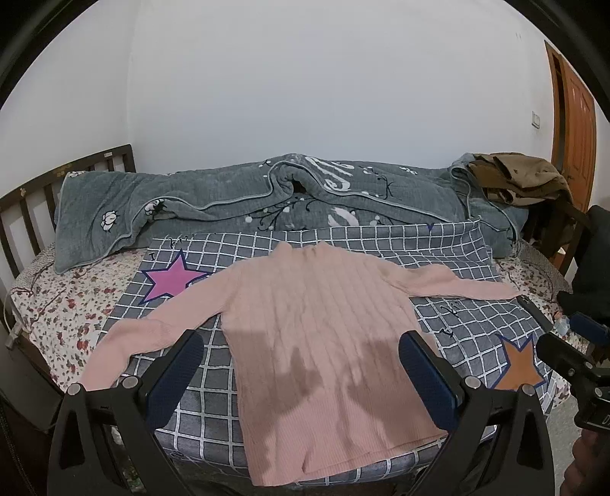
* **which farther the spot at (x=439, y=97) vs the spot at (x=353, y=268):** The spot at (x=439, y=97).
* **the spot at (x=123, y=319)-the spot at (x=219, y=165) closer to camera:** The spot at (x=123, y=319).
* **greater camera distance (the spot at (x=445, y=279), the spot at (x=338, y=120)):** The spot at (x=338, y=120).
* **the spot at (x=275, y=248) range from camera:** 58.1 cm.
